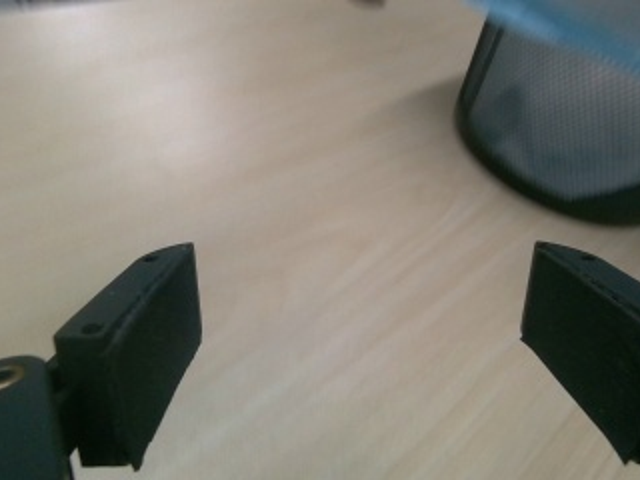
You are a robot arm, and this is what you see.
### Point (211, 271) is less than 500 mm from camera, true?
yes

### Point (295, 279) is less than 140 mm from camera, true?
no

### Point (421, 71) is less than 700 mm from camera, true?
yes

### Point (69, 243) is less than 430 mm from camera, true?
yes

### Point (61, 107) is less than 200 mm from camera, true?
no

